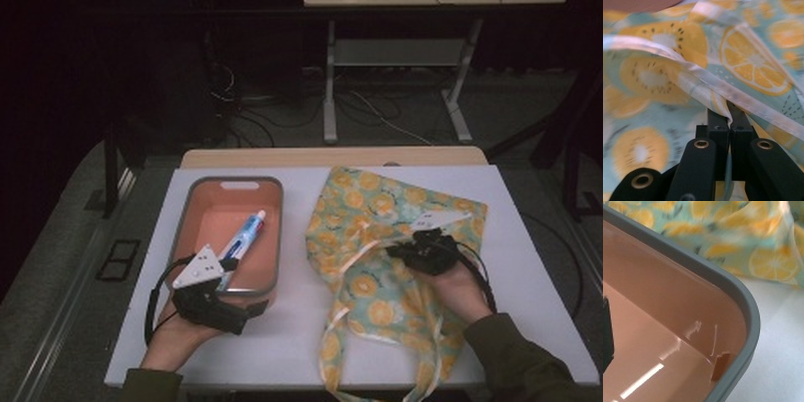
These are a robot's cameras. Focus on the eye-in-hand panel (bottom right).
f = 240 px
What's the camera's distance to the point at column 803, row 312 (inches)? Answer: About 9.3in
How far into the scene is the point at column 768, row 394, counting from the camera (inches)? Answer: About 7.2in
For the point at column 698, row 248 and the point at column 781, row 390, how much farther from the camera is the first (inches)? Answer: About 3.4in
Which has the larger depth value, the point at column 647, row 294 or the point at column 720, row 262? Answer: The point at column 720, row 262
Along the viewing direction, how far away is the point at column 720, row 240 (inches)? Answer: About 10.2in
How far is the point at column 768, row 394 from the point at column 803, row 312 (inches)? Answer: About 3.7in
